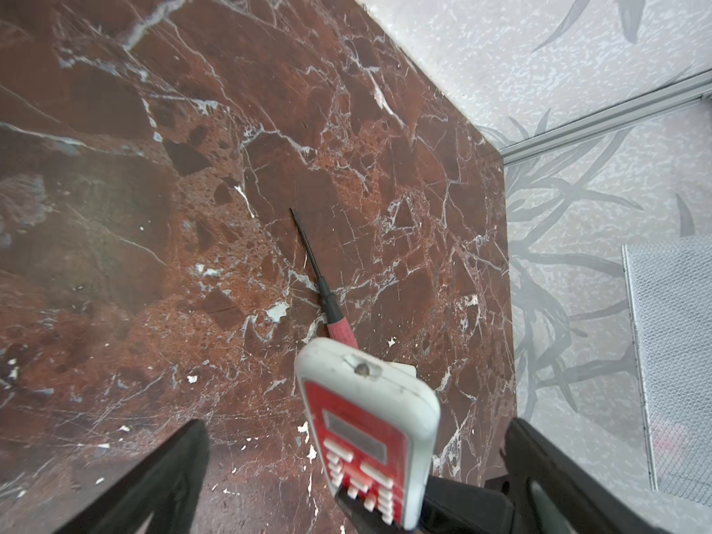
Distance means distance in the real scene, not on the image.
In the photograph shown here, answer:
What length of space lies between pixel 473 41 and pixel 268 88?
0.377m

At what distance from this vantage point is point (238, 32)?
26.1cm

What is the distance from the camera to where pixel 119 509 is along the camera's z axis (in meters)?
0.063

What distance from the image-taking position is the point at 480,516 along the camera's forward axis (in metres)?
0.144

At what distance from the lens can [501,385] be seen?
0.569 meters

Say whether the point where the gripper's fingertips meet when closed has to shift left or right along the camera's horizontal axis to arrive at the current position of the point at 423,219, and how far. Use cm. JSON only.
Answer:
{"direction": "right", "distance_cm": 9.9}

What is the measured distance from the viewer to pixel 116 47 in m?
0.198

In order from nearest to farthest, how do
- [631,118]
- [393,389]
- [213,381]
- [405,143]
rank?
[393,389]
[213,381]
[405,143]
[631,118]

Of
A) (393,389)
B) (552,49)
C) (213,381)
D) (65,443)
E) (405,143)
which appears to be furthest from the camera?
(552,49)

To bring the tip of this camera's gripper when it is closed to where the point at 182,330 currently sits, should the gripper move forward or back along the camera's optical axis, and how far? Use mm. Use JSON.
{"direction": "forward", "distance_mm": 114}

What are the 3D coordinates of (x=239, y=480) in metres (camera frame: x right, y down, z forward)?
(-0.087, 0.149, 0.224)

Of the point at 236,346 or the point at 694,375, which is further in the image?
the point at 694,375

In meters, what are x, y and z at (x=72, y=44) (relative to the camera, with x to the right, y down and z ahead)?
(-0.173, -0.127, 0.183)

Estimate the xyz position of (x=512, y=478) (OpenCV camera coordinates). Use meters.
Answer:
(0.046, 0.058, 0.088)

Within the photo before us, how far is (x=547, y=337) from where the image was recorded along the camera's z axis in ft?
2.088

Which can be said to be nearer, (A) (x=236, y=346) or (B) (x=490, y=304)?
(A) (x=236, y=346)

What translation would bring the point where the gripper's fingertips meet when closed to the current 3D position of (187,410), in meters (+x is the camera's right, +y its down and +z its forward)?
(-0.115, 0.041, 0.111)

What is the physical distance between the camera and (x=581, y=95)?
0.569 metres

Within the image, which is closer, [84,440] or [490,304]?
[84,440]

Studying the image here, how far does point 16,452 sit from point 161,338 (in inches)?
3.03

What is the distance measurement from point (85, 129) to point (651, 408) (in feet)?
2.356

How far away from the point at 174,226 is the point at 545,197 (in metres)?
0.732

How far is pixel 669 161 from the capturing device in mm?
539

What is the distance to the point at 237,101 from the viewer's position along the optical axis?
253mm

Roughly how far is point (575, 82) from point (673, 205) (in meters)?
0.269

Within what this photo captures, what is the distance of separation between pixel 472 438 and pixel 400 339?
236mm

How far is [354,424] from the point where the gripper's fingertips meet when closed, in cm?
1.1
